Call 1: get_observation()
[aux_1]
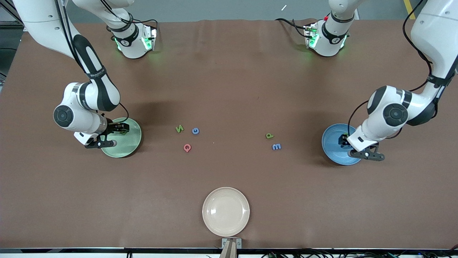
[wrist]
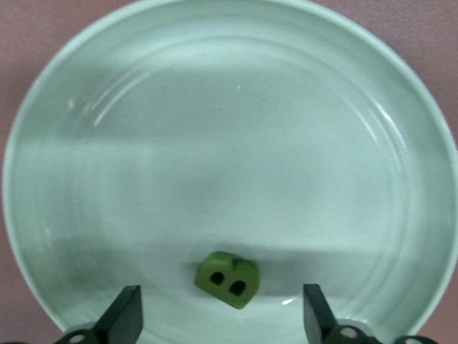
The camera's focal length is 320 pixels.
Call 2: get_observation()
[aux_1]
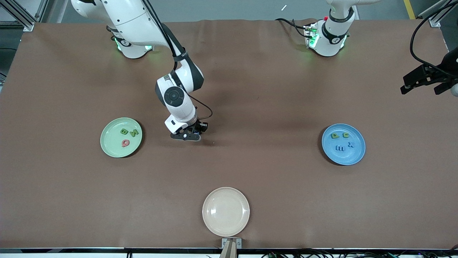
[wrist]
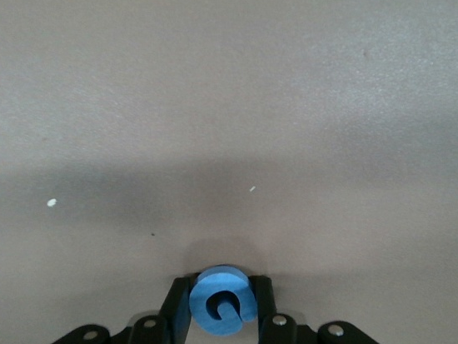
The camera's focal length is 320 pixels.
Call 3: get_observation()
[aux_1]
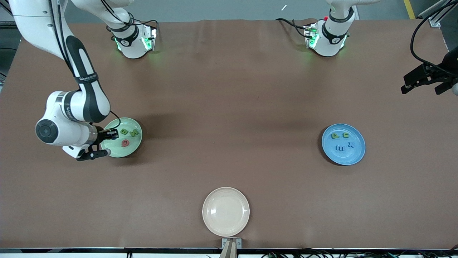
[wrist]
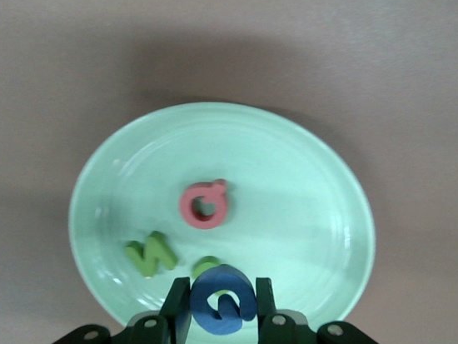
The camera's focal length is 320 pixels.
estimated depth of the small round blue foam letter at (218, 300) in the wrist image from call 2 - 0.150m
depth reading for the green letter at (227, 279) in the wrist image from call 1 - 0.162m
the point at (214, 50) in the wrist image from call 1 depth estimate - 0.134m
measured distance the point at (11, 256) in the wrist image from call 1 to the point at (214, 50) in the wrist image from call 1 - 0.158m
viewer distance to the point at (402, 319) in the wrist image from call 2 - 0.152m
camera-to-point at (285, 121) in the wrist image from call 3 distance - 0.175m
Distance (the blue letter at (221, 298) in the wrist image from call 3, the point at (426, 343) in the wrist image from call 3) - 0.207m
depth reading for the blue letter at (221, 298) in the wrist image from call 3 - 0.148m
